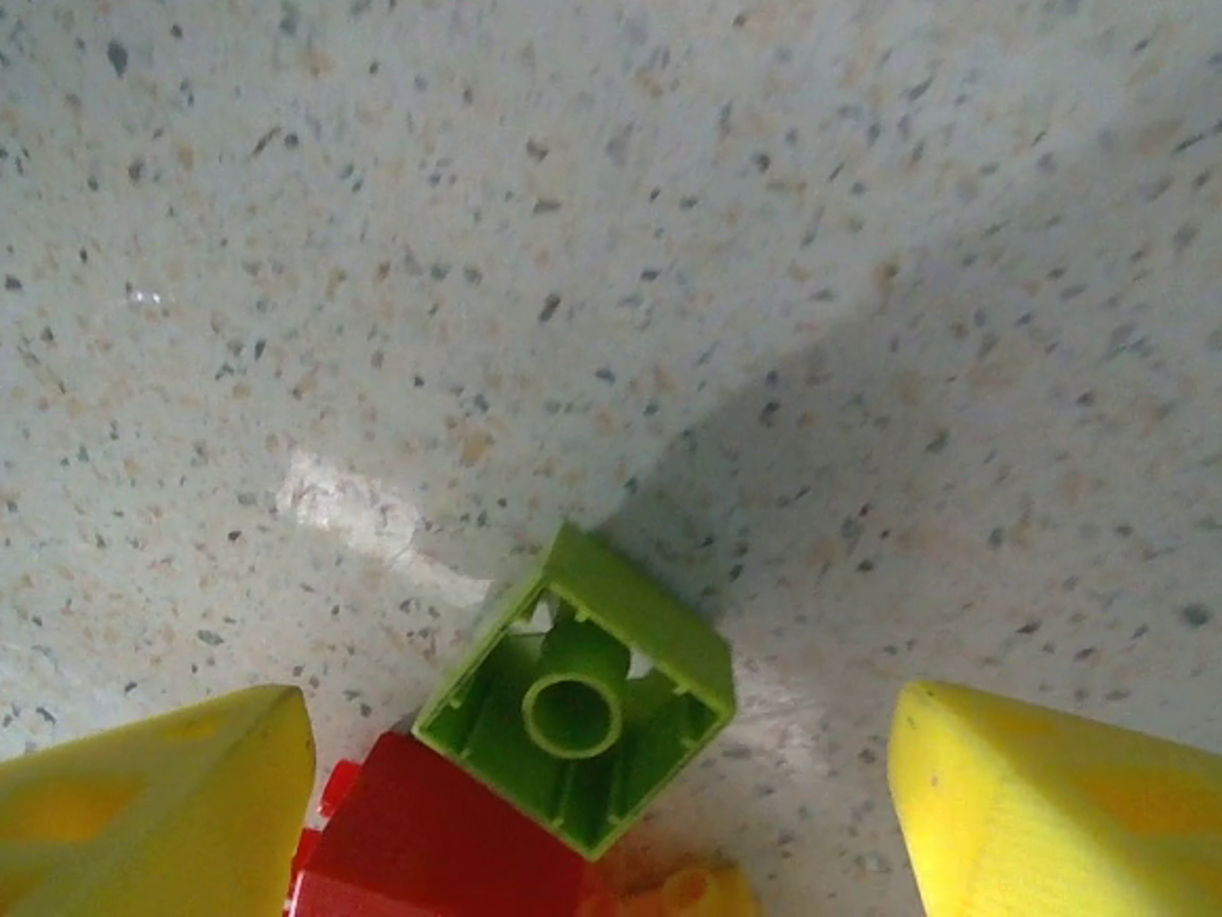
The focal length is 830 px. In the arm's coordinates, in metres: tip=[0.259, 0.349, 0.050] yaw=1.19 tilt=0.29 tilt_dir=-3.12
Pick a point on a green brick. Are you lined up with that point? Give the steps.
Green brick: pixel (576, 711)
Spot straight below the gripper: (613, 655)
Offset right in the picture ≈ -0.006 m
Offset up in the picture ≈ -0.012 m
Picture right, in the arm's axes = (cos(yaw), sin(yaw)) = (cos(1.19), sin(1.19)) = (0.372, 0.928)
Picture up, in the arm's axes = (-sin(yaw), cos(yaw)) = (-0.928, 0.372)
Move = offset right × picture right + offset up × picture up = -0.006 × (0.372, 0.928) + (-0.012) × (-0.928, 0.372) = (0.009, -0.010) m
Goal = tip + move = (0.259, 0.349) + (0.009, -0.010) = (0.268, 0.339) m
Distance to move = √(0.009² + (-0.010)²) = 0.013 m
Lined up (within 0.02 m)? 0.013 < 0.02, so yes
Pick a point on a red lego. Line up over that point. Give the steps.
Red lego: pixel (418, 842)
Spot straight below the gripper: (613, 655)
Offset right in the picture ≈ -0.030 m
Offset up in the picture ≈ -0.033 m
Picture right, in the arm's axes = (cos(yaw), sin(yaw)) = (cos(1.19), sin(1.19)) = (0.372, 0.928)
Picture up, in the arm's axes = (-sin(yaw), cos(yaw)) = (-0.928, 0.372)
Move = offset right × picture right + offset up × picture up = -0.030 × (0.372, 0.928) + (-0.033) × (-0.928, 0.372) = (0.019, -0.040) m
Goal = tip + move = (0.259, 0.349) + (0.019, -0.040) = (0.278, 0.309) m
Distance to move = √(0.019² + (-0.040)²) = 0.044 m
Already lined up (within 0.02 m)? 0.044 ≥ 0.02, so no
